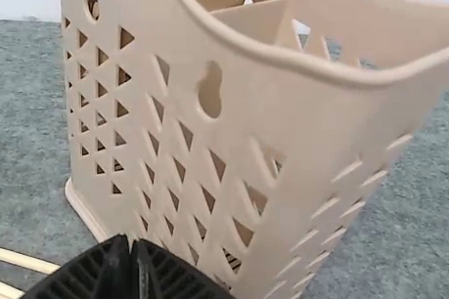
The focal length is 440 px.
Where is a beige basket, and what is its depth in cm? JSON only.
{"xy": [231, 146], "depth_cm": 12.6}
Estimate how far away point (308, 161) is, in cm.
11.1
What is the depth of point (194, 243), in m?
0.163
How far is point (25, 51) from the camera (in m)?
0.375
